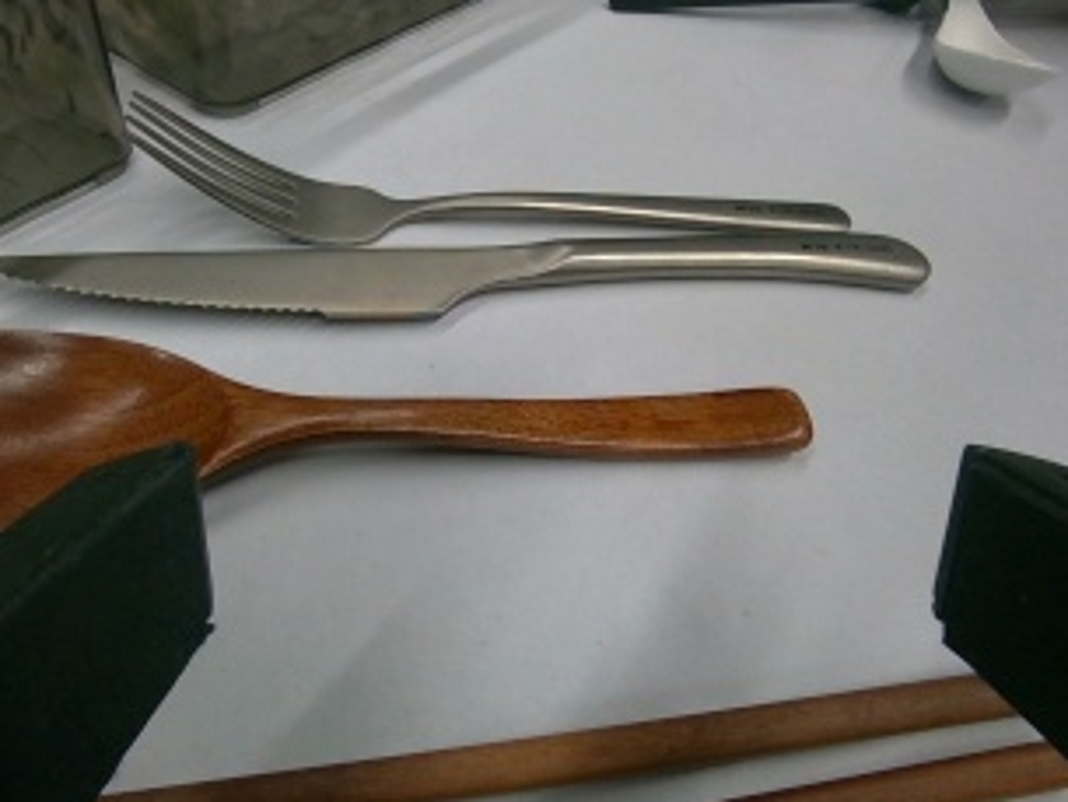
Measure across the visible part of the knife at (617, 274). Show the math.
Real size ≈ 21.1 cm
Edge pixels: (69, 290), (926, 266)
Size in pixels = √((926 - 69)² + (290 - 266)²) = 857 px
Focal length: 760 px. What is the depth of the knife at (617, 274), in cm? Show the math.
Distance = focal length · real size / size in pixels = 760 · 21.1 / 857 = 18.7 cm
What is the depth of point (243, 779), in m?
0.11
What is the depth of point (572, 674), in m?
0.13
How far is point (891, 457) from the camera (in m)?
0.17
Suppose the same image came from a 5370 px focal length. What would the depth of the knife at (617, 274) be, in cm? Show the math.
Distance = focal length · real size / size in pixels = 5370 · 21.1 / 857 = 132.2 cm
